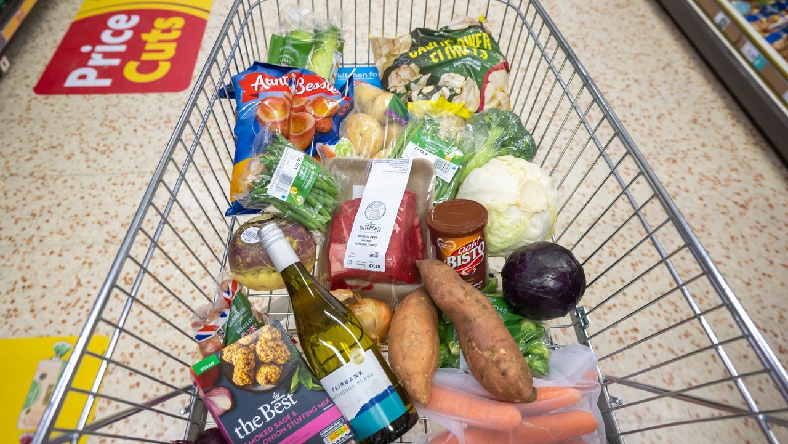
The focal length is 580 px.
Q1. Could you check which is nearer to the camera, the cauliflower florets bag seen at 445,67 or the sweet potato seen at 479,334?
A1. the sweet potato

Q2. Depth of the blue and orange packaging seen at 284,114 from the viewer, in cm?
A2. 85 centimetres

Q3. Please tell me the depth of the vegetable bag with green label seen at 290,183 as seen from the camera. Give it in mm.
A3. 740 millimetres

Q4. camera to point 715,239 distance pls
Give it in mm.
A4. 1278 millimetres

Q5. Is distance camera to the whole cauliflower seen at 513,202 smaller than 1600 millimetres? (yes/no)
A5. yes

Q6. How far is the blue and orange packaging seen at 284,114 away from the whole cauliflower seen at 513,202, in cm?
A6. 36 centimetres

